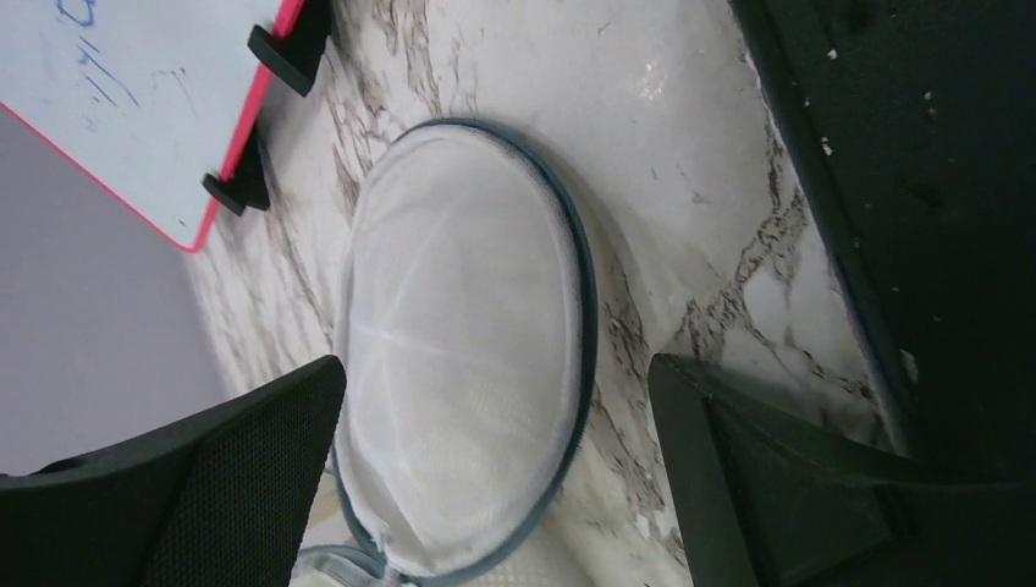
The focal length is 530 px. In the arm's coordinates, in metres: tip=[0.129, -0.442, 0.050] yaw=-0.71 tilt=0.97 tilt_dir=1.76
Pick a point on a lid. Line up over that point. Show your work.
Lid: at (466, 329)
Going straight down, the gripper lands at: (509, 361)
Offset right in the image ≈ -0.020 m
Offset up in the image ≈ 0.004 m
Image right, in the arm's axes = (cos(yaw), sin(yaw)) = (cos(-0.71), sin(-0.71)) = (0.758, -0.652)
Image up, in the arm's axes = (-sin(yaw), cos(yaw)) = (0.652, 0.758)
Move = offset right × image right + offset up × image up = -0.020 × (0.758, -0.652) + 0.004 × (0.652, 0.758) = (-0.013, 0.016) m
Goal = tip + move = (0.129, -0.442) + (-0.013, 0.016) = (0.116, -0.426) m
Length of the move = √((-0.013)² + 0.016²) = 0.021 m
Lined up before the move (within 0.02 m)? 0.021 ≥ 0.02, so no
